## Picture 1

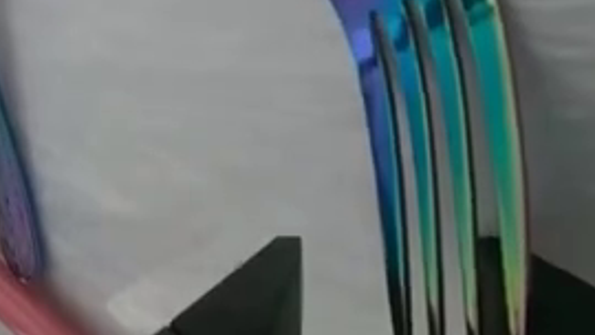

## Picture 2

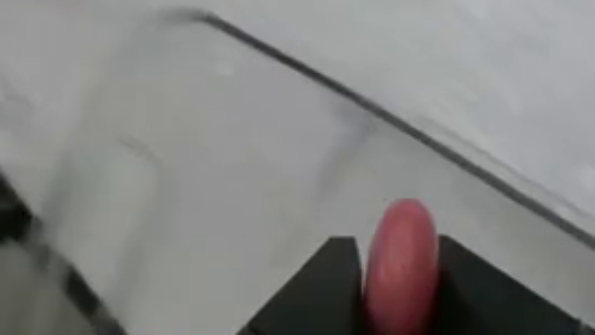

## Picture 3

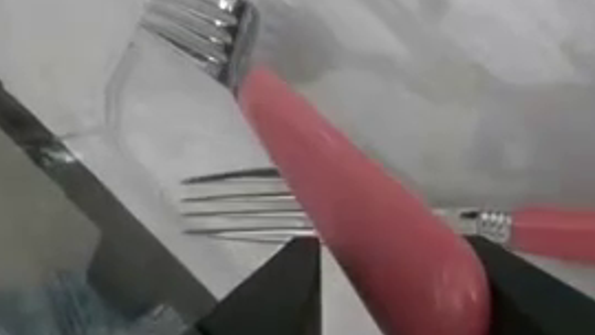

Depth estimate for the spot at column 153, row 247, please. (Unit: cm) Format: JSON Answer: {"value_cm": 27.4}
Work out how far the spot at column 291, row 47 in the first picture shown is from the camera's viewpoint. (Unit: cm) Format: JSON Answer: {"value_cm": 11.8}
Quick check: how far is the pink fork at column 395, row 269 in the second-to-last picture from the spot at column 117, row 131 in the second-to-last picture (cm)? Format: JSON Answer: {"value_cm": 28.4}
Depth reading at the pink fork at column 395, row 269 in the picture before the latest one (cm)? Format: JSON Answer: {"value_cm": 8.9}
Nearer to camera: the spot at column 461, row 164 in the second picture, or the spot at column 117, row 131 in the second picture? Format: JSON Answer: {"value": "spot at column 461, row 164 in the second picture"}
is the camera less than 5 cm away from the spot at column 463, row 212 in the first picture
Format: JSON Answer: {"value": false}
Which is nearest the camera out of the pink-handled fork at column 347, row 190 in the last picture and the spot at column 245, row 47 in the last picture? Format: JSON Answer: {"value": "pink-handled fork at column 347, row 190 in the last picture"}
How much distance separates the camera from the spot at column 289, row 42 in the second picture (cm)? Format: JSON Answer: {"value_cm": 29.3}
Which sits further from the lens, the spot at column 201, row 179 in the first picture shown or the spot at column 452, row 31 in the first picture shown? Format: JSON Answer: {"value": "spot at column 201, row 179 in the first picture shown"}
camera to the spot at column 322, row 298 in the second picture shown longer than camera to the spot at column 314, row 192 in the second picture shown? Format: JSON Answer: {"value": false}
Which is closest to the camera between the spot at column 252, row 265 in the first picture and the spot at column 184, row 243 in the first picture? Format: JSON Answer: {"value": "spot at column 252, row 265 in the first picture"}
